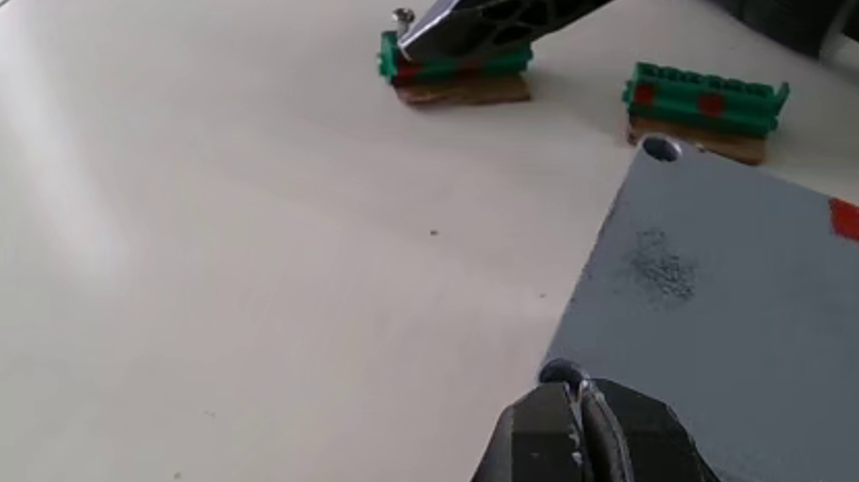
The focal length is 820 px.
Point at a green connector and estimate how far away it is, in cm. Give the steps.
Pixel: (659, 94)
Edge pixels: (626, 89), (778, 111)
Size in the image = √((778 − 626)² + (111 − 89)²) = 154 px
True size ≈ 4.8 cm
Distance = focal length × true size ÷ size in the image = 820 × 4.8 ÷ 154 = 25.6 cm
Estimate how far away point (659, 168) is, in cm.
16.2
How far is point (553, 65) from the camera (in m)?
0.273
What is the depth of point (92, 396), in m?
0.178
